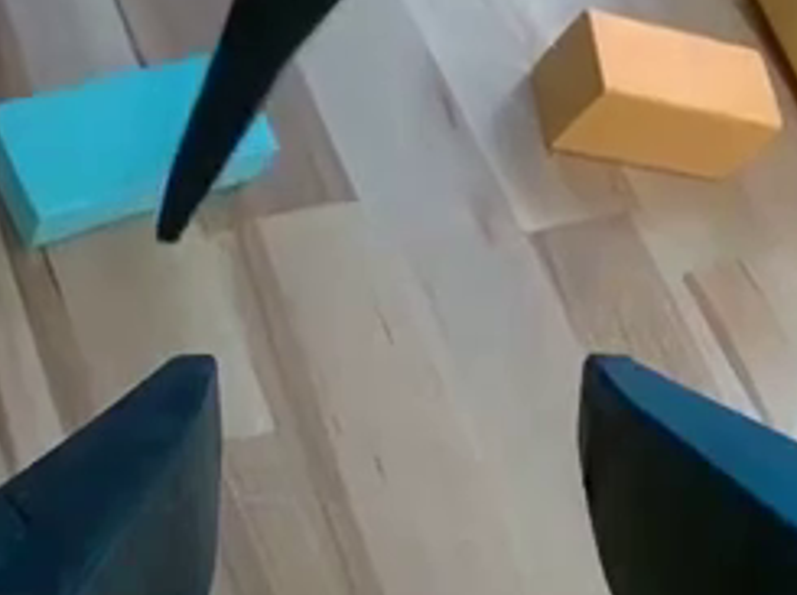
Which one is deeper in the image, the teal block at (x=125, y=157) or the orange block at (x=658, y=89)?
I think the orange block.
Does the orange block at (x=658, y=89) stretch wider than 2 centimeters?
Yep
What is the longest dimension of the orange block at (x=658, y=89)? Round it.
Around 3 inches long.
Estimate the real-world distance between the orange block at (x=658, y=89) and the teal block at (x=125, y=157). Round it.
Around 6 inches.
